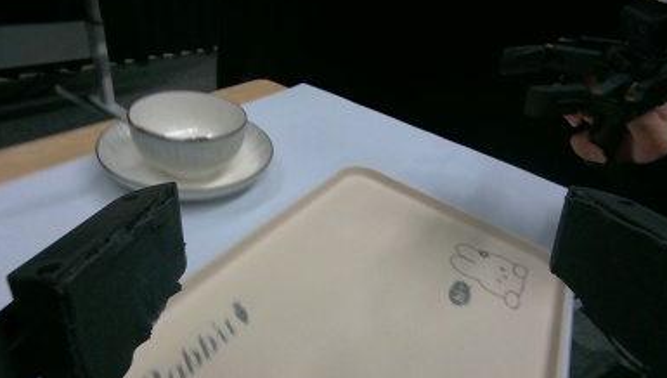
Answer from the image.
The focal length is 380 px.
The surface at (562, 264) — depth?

8.5 cm

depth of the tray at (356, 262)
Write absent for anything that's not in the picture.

35.1 cm

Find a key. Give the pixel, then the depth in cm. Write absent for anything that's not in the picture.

absent

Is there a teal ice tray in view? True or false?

false

